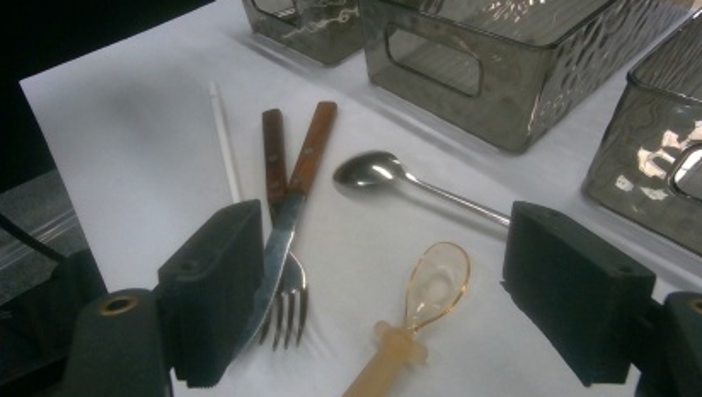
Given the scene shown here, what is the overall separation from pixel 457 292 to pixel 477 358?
33mm

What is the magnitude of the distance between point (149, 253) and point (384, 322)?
158 mm

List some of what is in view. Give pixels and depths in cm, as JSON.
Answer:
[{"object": "translucent amber spoon", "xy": [416, 314], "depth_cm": 18.5}]

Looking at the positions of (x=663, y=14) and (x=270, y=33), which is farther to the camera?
(x=270, y=33)

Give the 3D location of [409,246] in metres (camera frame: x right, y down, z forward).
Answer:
(0.034, 0.027, 0.212)

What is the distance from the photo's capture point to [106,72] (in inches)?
16.17

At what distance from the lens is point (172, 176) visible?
0.282m

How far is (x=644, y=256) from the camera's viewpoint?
0.616 ft

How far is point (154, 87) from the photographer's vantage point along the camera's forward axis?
1.228 ft

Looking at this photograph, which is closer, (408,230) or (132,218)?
(408,230)

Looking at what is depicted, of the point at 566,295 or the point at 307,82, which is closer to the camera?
the point at 566,295

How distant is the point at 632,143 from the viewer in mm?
174

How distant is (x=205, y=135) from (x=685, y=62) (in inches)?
13.34

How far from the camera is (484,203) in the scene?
0.224 m

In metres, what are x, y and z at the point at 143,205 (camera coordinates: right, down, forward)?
(-0.149, 0.005, 0.266)

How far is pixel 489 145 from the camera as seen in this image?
0.254 m

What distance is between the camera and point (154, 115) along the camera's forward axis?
1.121 ft

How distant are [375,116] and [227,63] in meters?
0.190
